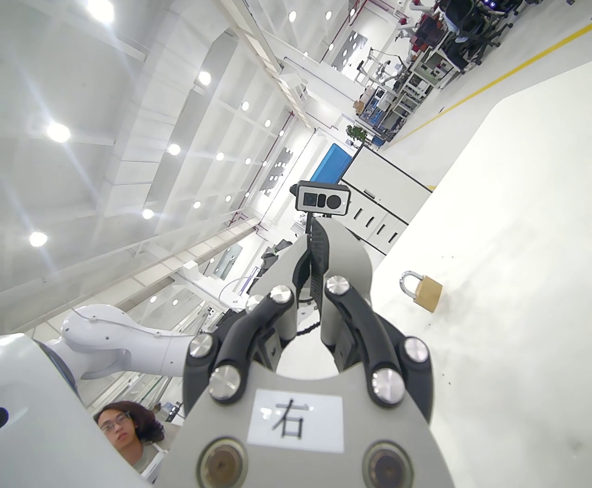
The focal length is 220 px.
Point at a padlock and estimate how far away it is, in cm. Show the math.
Location: (427, 290)
Edges: (413, 301), (427, 276)
Size in pixels = √((427 − 413)² + (301 − 276)²) = 29 px
Real size ≈ 4.2 cm
Depth = focal length × real size ÷ size in pixels = 220 × 4.2 ÷ 29 = 31.9 cm
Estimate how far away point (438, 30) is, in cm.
328.4
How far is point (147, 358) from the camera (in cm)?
46.6
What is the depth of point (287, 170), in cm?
638.6
